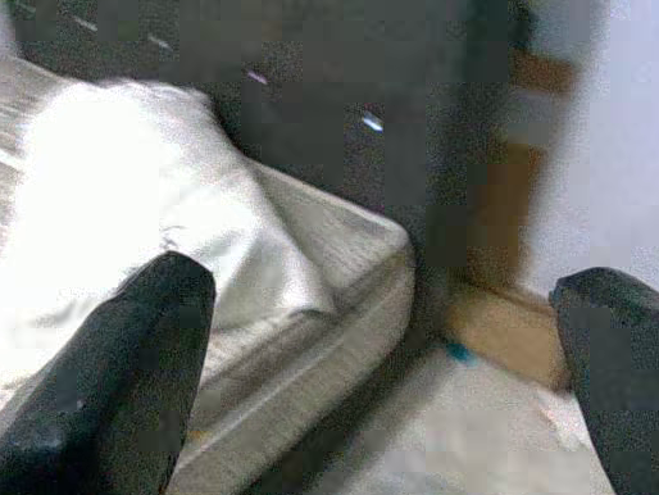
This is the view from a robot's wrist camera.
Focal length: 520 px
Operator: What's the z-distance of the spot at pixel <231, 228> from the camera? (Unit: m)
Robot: 0.672 m, roughly.
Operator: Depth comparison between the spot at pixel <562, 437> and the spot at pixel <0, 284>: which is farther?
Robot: The spot at pixel <562, 437>.
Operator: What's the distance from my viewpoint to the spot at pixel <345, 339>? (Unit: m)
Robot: Around 0.800 m.
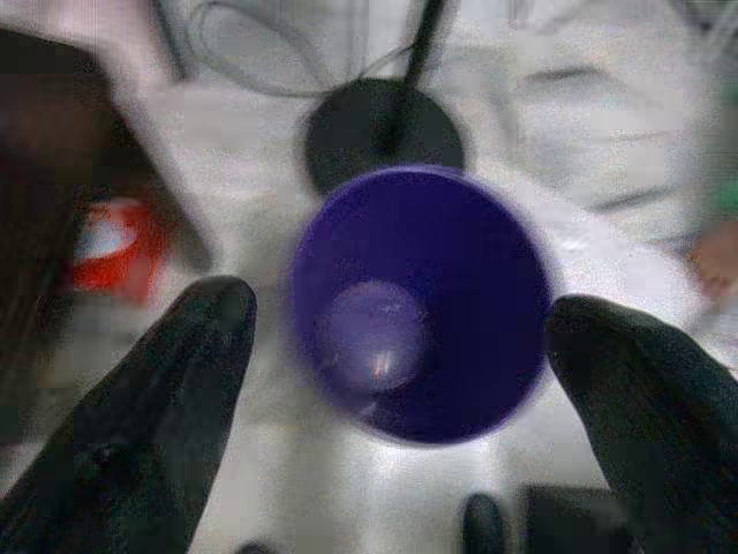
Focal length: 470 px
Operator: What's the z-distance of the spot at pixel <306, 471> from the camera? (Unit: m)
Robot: 0.664 m, roughly.
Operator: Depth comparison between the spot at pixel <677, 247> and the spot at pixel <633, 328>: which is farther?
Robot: The spot at pixel <677, 247>.
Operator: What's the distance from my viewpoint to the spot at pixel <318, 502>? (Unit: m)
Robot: Around 0.657 m.
